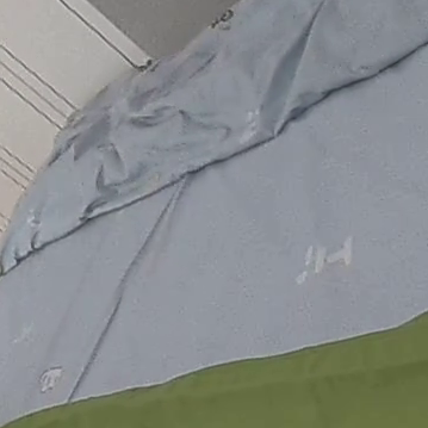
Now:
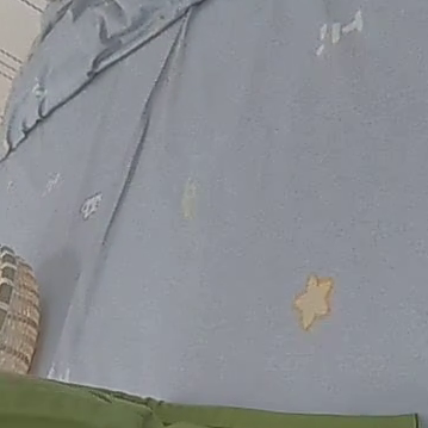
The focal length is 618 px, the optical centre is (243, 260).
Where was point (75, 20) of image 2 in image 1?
[77, 158]
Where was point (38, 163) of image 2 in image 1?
[20, 302]
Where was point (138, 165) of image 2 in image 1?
[101, 350]
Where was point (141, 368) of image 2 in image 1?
out of view
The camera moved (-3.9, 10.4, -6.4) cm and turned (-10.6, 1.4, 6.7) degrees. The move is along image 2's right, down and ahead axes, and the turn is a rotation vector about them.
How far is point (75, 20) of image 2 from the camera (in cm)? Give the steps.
In image 1: (77, 158)
Lens distortion: too large to triangulate
Depth ≈ 103.1 cm
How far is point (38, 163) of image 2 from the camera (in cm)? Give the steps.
In image 1: (20, 302)
Lens distortion: too large to triangulate
Depth ≈ 108.2 cm
